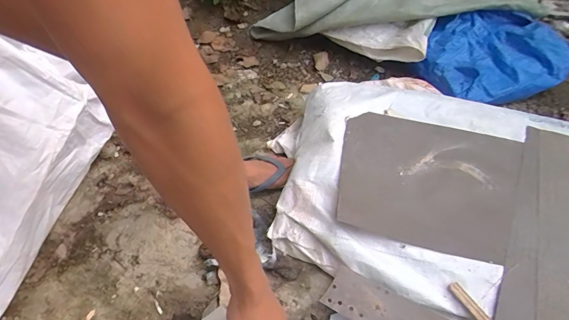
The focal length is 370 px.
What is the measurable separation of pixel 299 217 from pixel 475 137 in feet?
1.56

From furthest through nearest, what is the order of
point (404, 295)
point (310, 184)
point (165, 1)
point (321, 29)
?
1. point (321, 29)
2. point (310, 184)
3. point (404, 295)
4. point (165, 1)

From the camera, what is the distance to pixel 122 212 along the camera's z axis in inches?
35.15

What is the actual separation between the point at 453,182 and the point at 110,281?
78.3 cm

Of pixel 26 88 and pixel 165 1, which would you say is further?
pixel 26 88

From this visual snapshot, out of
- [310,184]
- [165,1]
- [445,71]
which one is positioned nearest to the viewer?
[165,1]

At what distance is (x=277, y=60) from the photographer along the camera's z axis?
4.181 ft

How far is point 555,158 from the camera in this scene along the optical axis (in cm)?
87.0

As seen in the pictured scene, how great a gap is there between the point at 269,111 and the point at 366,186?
0.46 m

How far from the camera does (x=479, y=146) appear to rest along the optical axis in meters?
0.88

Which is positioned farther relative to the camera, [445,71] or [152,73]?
[445,71]

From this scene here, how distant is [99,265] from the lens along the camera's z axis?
82.1 centimetres

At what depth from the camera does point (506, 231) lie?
0.77 meters

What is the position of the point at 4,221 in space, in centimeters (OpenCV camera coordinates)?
(-54.3, 11.9, 69.8)

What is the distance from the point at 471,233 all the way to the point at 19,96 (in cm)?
94.4

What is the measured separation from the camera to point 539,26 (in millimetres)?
1084

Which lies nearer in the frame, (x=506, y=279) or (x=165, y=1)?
(x=165, y=1)

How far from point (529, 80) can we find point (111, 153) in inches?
47.99

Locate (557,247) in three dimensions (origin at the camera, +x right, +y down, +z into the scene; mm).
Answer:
(537, 172, 745)

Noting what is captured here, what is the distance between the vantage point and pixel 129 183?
3.105 feet

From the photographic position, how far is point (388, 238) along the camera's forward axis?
2.389ft

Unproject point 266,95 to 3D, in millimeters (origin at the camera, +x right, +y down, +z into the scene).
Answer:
(-59, -205, 1169)

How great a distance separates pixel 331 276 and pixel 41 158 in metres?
0.65
